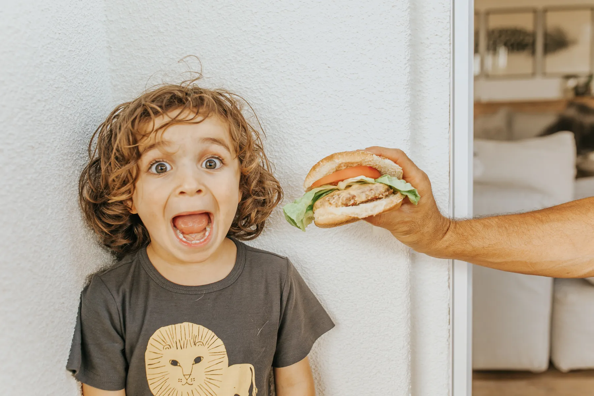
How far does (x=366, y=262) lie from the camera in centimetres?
100

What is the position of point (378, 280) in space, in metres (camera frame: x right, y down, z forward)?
(0.21, 0.21, 1.00)

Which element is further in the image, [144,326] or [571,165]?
[571,165]

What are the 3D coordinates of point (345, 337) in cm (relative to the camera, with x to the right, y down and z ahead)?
(13, 36, 103)

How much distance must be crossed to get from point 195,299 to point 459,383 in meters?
0.75

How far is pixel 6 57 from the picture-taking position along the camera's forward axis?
608 mm

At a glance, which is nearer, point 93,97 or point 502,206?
point 93,97

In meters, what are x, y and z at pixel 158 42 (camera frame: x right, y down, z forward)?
(-0.33, -0.37, 0.95)

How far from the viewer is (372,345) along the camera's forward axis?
3.38 feet

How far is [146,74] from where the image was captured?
95cm

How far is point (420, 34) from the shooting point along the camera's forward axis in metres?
0.96

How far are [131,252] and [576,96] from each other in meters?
3.82

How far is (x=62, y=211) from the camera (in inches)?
29.6

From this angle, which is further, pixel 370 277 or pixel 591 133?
pixel 591 133

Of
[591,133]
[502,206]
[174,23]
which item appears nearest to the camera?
[174,23]

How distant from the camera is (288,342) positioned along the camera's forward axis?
0.90 meters

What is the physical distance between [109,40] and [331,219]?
2.32 ft

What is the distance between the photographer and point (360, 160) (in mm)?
750

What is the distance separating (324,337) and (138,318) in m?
0.47

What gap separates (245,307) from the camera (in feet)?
2.81

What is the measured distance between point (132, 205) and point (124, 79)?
1.14ft

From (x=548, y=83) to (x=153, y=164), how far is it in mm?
3779

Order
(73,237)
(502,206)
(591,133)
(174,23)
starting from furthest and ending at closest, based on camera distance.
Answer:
(591,133) → (502,206) → (174,23) → (73,237)
